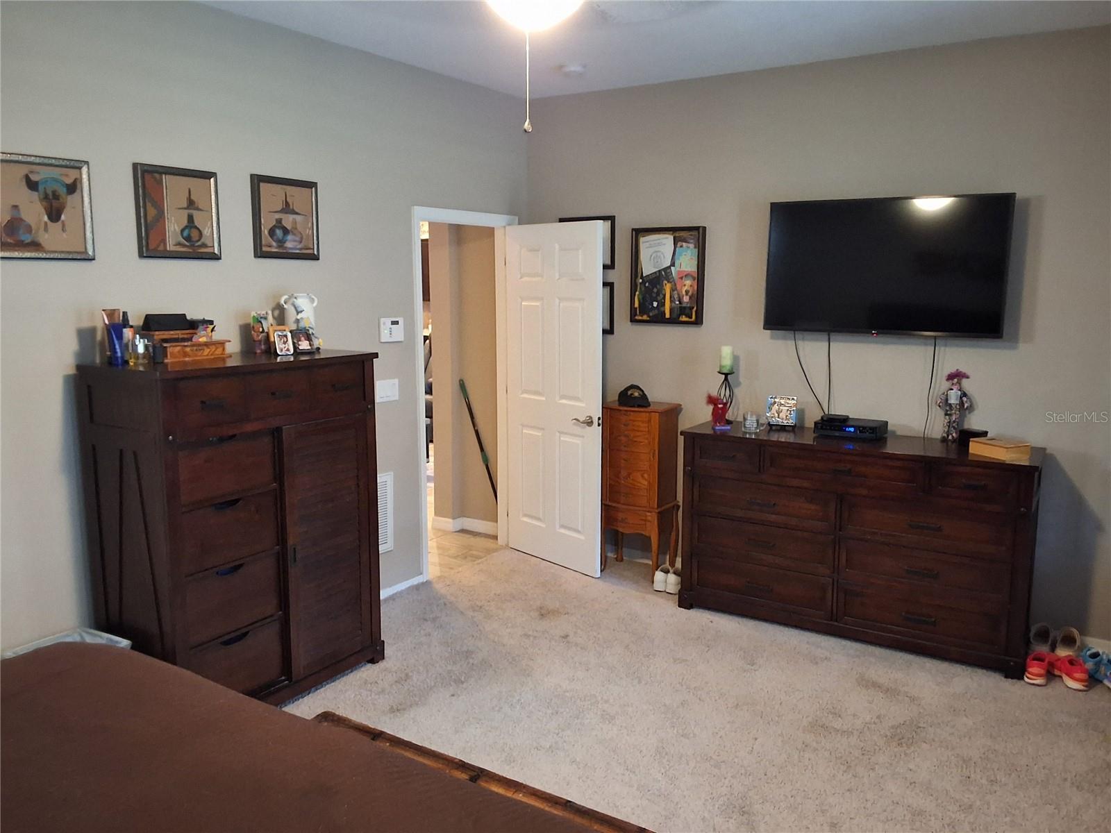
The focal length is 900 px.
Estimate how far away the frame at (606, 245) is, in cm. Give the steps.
Edge pixels: (558, 221), (615, 221)
Actual size: about 35.7 cm
Apparent size = 615 - 558 = 57 px
Distance from the camera = focal length * actual size / apparent size = 900 * 35.7 / 57 = 563.7 cm
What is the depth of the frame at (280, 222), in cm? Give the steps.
Edge pixels: (284, 177), (284, 259)
Actual size: about 37.4 cm
Apparent size = 259 - 177 = 82 px
Distance from the camera = focal length * actual size / apparent size = 900 * 37.4 / 82 = 410.5 cm
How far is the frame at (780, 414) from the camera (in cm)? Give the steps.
Edge pixels: (781, 395), (781, 428)
Actual size: about 17.3 cm
Apparent size = 428 - 395 = 33 px
Distance from the camera = focal length * actual size / apparent size = 900 * 17.3 / 33 = 471.8 cm
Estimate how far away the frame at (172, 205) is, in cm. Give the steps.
Edge pixels: (176, 167), (176, 259)
Actual size: about 36.6 cm
Apparent size = 259 - 167 = 92 px
Distance from the camera = focal length * actual size / apparent size = 900 * 36.6 / 92 = 358.0 cm
